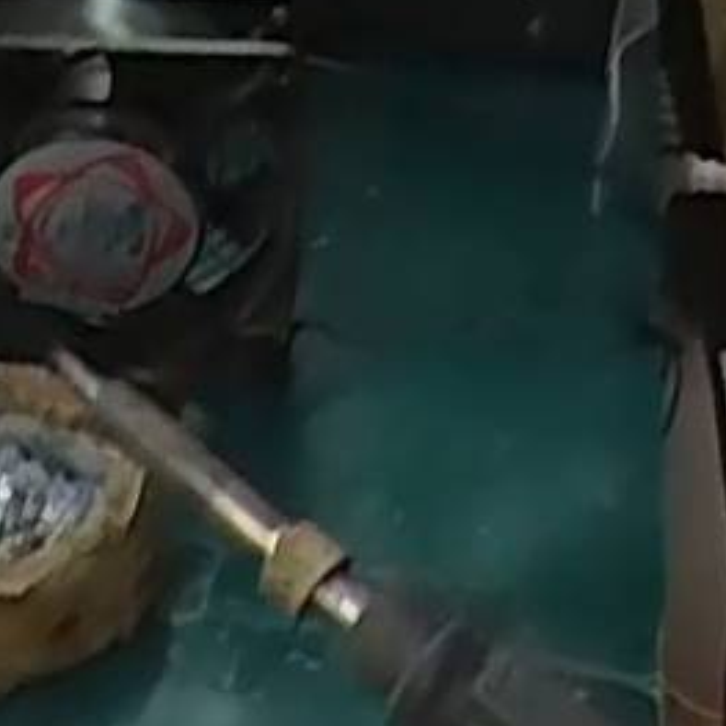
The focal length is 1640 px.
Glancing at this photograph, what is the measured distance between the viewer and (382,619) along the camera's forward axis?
0.234 meters

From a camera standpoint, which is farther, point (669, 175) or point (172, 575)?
point (669, 175)

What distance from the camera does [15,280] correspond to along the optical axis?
0.476 meters

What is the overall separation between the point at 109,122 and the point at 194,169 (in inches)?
1.47

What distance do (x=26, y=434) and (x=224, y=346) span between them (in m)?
0.068

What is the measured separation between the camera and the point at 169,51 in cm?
43.6

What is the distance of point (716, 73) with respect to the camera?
3.600 feet

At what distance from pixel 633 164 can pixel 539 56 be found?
103 millimetres

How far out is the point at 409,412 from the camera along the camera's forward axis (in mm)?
524

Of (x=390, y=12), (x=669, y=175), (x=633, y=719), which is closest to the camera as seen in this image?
(x=633, y=719)

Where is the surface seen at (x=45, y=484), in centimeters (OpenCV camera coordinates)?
(-9.0, 3.4, 46.2)

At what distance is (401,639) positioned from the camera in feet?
0.757

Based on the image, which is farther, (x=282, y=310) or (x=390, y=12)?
(x=390, y=12)

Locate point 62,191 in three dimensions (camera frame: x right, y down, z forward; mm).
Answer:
(-85, -48, 457)

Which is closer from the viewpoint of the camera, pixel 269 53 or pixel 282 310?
pixel 269 53

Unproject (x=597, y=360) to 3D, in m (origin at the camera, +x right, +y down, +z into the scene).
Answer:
(0.077, -0.001, 0.546)

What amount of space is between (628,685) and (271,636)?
9.3cm

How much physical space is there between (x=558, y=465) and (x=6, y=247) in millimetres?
184

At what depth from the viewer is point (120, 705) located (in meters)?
0.414

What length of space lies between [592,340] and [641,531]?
0.226ft

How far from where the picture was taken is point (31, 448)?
0.464 meters

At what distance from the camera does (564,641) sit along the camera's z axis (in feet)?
1.455

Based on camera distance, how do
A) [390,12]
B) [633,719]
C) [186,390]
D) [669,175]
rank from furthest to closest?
[669,175]
[390,12]
[186,390]
[633,719]
